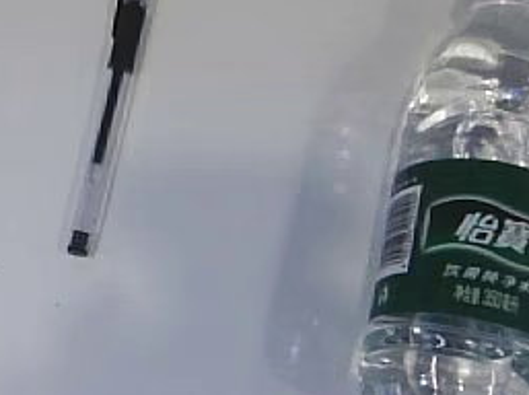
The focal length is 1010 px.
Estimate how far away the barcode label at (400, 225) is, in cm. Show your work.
Actual span ≈ 2.9 cm
Opposite edges: (393, 274), (406, 190)
Apparent span = sqrt((406 - 393)^2 + (274 - 190)^2) = 85 px
Distance from the camera = focal length * actual span / apparent span = 1010 * 2.9 / 85 = 34.5 cm
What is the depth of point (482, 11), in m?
0.359
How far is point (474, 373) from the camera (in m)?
0.305
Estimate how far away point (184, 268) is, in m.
0.392
